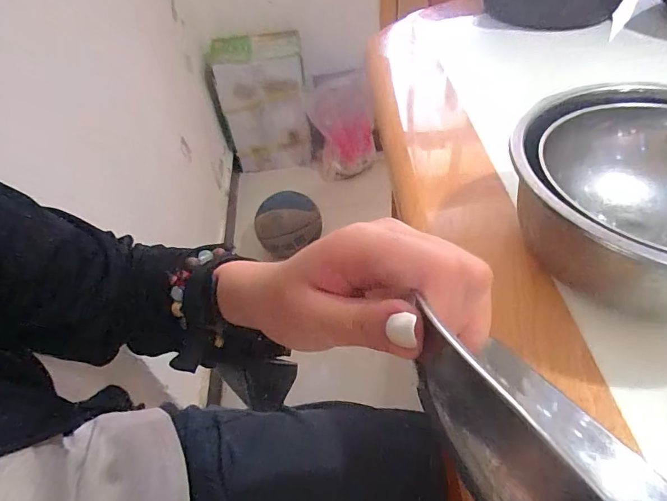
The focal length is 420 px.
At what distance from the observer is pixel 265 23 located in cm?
156.2

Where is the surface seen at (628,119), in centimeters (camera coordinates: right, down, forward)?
(23.4, -10.4, 33.2)

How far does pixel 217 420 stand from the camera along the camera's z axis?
0.43 metres

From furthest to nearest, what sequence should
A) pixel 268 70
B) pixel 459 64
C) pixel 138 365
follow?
pixel 268 70 → pixel 459 64 → pixel 138 365

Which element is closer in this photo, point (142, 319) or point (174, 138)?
point (142, 319)

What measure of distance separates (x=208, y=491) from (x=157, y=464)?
0.05 m

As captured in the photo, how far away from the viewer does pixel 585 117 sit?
33.4cm

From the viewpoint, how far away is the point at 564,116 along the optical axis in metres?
0.33

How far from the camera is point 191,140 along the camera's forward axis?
1.13m

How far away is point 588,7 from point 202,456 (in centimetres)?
83.9

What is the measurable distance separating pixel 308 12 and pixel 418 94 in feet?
2.35

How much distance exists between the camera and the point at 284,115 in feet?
4.79

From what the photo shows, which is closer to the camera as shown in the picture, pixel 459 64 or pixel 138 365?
pixel 138 365

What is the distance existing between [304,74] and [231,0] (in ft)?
1.38

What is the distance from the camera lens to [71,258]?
0.970 ft

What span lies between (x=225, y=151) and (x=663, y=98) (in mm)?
1408

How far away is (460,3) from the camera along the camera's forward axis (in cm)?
74.2

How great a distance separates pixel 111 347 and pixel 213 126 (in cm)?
120.9

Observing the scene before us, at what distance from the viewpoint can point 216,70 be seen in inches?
52.28

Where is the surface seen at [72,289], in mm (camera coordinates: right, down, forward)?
(-189, 28, 303)

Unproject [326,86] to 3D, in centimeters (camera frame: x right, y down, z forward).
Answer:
(-2.4, -56.7, 144.5)

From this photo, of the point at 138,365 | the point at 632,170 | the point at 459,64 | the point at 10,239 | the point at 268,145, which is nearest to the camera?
the point at 10,239
